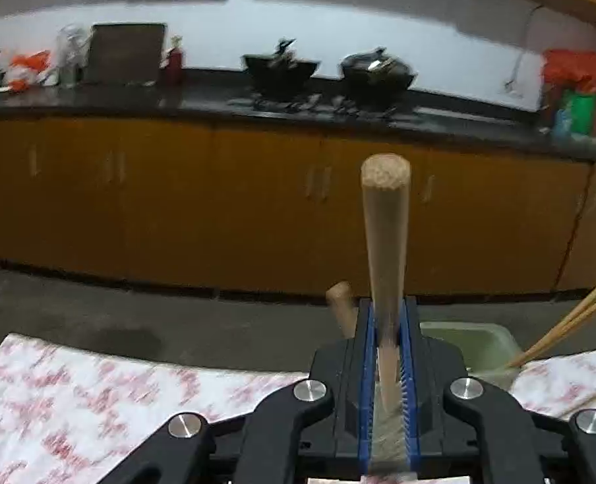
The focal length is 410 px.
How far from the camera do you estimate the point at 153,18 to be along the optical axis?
166.4cm

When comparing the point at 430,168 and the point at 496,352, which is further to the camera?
the point at 430,168

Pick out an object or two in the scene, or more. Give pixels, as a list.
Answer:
- floral tablecloth (60, 440)
- pale green utensil holder (472, 345)
- wooden chopstick (384, 235)

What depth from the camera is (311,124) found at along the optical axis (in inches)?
52.87

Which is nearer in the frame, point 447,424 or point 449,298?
point 447,424

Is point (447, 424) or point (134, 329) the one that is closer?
point (447, 424)

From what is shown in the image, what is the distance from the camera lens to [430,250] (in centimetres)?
156.4

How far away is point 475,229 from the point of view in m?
1.526

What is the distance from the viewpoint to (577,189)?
1.447 m

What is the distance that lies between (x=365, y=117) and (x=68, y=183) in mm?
1185

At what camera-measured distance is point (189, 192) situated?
1.445 m

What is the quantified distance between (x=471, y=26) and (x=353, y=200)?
112.4cm

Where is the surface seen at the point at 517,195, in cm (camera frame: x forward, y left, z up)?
(146.0, -87.9, 18.1)

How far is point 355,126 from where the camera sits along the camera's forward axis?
134.7 centimetres

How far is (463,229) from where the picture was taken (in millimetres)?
1525

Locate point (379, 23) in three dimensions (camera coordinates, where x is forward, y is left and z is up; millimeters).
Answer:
(1683, -345, 1021)

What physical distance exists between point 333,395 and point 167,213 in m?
1.488

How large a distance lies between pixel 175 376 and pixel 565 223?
1.712 meters
